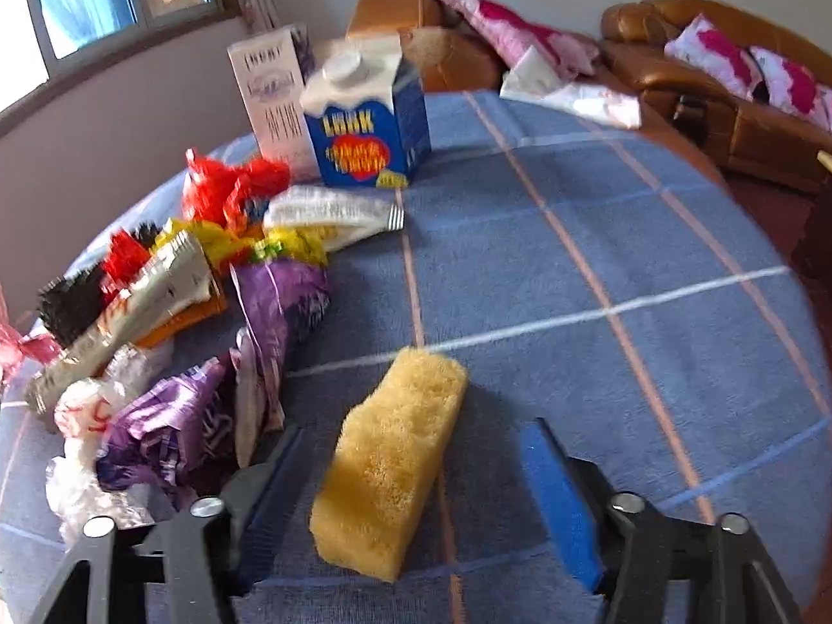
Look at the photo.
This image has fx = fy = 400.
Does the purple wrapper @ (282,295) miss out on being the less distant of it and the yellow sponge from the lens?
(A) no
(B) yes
(B) yes
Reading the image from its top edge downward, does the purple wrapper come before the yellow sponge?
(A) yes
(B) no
(A) yes
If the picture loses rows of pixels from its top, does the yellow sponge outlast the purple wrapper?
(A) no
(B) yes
(B) yes
